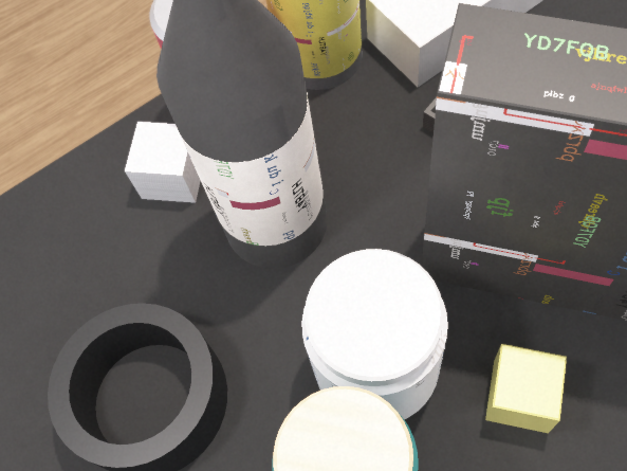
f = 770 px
<question>which one is more distant the box at <602, 158> or the surface at <362, 204></question>
<answer>The surface at <362, 204></answer>
<question>Do you think the jar at <376, 327> or the block at <161, 164> is closer to the camera?</question>
<answer>The jar</answer>
<question>From where the camera stands, is the surface at <147, 364> or the surface at <237, 75> closer?</question>
<answer>The surface at <237, 75></answer>
<question>Need the closer of the surface at <144, 290> and the surface at <3, 38> to the camera.</question>
<answer>The surface at <144, 290></answer>
<question>the depth at the surface at <432, 365> in cm?</question>
<answer>42.8 cm</answer>
